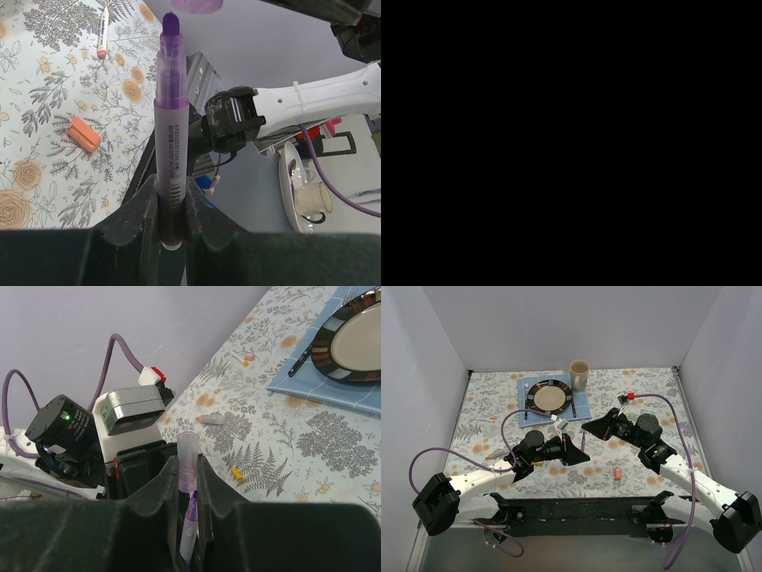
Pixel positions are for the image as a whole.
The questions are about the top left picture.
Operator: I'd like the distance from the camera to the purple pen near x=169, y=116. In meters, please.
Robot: 0.086 m from the camera.
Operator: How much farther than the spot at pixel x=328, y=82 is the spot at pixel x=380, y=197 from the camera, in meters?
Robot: 1.850 m farther.
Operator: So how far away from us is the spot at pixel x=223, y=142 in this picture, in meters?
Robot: Roughly 0.421 m.
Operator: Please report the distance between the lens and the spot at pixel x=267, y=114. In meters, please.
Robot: Somewhere near 0.405 m.
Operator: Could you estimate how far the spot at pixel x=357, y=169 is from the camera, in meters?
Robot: Roughly 2.471 m.
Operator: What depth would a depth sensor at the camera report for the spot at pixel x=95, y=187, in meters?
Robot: 0.330 m or so.
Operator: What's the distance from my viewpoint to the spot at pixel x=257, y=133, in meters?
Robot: The depth is 0.421 m.
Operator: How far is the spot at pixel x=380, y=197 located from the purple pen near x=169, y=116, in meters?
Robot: Looks like 2.685 m.
